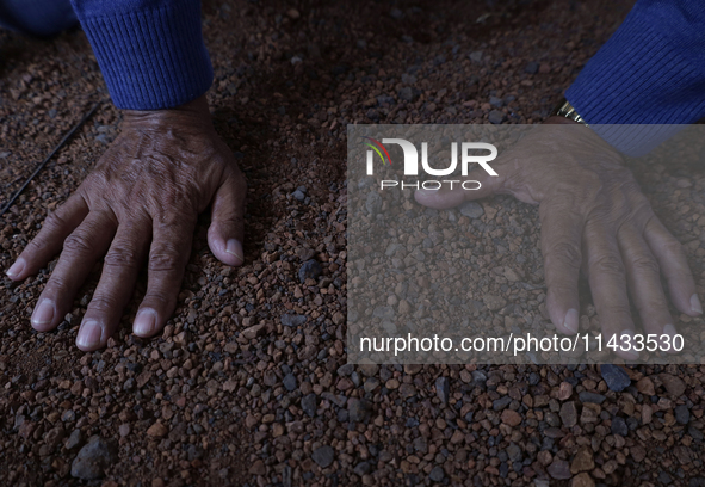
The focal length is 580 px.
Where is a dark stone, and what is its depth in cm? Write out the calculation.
Location: (94, 458)
Edge pixels: (74, 476), (112, 441)
Size in the image = √((112 - 74)² + (476 - 441)²) = 52 px
Real size ≈ 3.7 cm
Distance = focal length × real size / size in the image = 580 × 3.7 / 52 = 41.3 cm
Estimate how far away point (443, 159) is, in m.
0.553
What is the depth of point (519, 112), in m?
0.608
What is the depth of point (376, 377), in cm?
44.2
